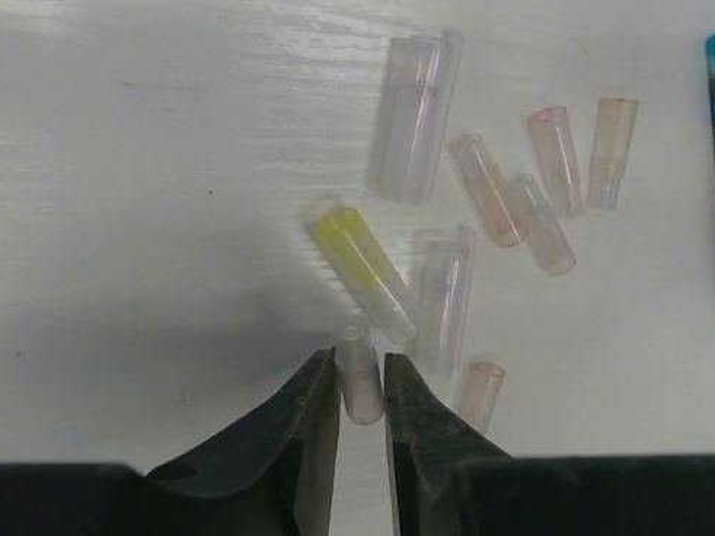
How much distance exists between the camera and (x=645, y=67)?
16.9 cm

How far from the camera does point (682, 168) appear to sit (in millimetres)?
187

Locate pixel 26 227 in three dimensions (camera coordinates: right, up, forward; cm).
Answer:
(-6.9, 0.8, 12.2)

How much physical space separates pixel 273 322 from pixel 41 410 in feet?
0.187

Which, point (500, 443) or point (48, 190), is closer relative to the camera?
point (48, 190)

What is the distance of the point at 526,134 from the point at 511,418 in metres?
0.095

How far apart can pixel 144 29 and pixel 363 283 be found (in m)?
0.077

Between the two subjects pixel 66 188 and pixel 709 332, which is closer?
pixel 66 188

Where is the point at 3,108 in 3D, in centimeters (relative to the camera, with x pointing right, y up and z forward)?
(-6.9, 3.1, 11.5)

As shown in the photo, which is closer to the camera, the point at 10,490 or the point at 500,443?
the point at 10,490

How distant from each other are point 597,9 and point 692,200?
7.8cm

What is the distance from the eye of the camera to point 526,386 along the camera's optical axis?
189 millimetres

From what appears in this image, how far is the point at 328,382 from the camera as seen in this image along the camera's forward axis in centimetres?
12.4

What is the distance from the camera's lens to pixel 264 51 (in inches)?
5.10

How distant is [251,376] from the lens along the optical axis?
15.0cm

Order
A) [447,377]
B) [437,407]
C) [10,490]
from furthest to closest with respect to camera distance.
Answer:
[447,377] > [437,407] > [10,490]

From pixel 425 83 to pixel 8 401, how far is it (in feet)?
0.406

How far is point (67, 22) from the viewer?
0.115 m

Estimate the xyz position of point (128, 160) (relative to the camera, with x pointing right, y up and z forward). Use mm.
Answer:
(-49, 23, 126)

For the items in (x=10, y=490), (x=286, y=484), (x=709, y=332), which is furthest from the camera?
(x=709, y=332)

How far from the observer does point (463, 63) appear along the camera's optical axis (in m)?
0.148

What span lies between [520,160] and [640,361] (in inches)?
3.94

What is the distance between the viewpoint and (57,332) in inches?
5.11
